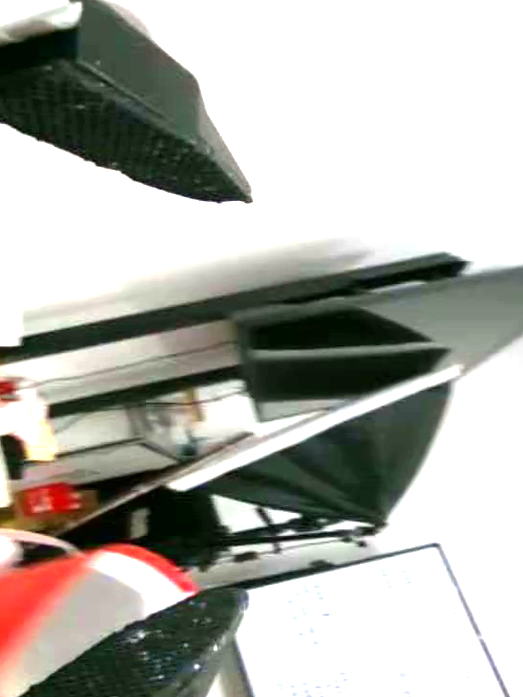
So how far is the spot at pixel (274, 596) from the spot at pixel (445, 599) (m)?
0.61 m

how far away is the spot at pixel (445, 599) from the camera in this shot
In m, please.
2.17 m or so.

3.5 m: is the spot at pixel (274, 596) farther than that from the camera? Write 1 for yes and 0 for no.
0

